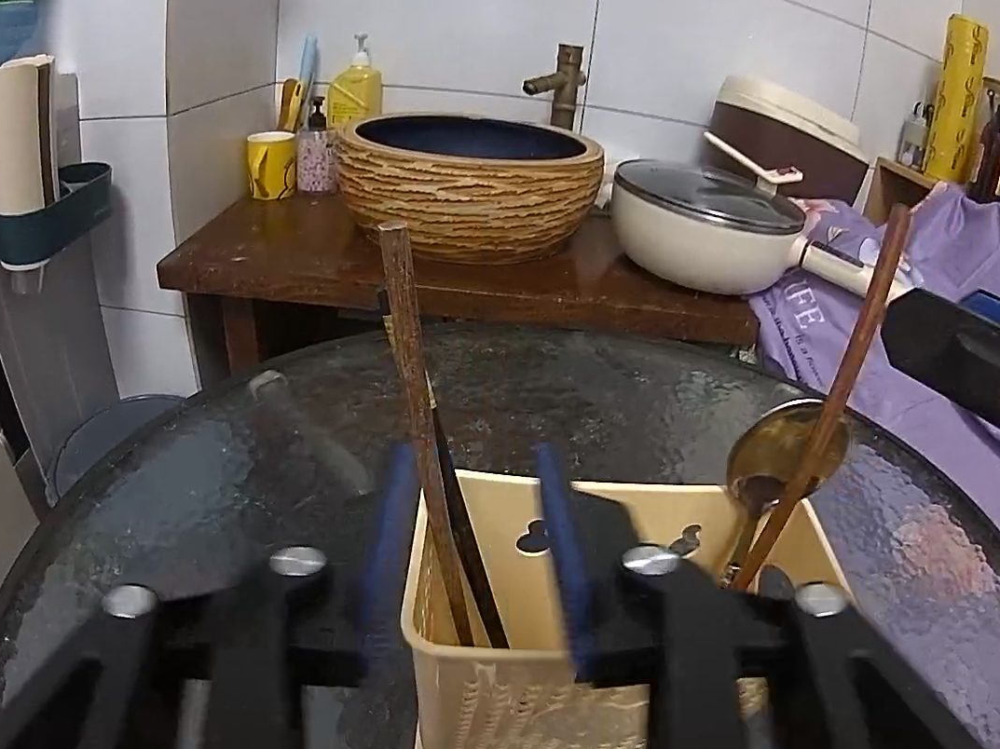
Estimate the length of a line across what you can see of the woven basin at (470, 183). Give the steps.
Real size ≈ 34.4 cm
Opposite edges: (336, 176), (594, 204)
Size in pixels = √((594 − 336)² + (204 − 176)²) = 260 px
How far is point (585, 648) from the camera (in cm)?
6.4
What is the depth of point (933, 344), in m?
0.10
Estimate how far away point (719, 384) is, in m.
0.54
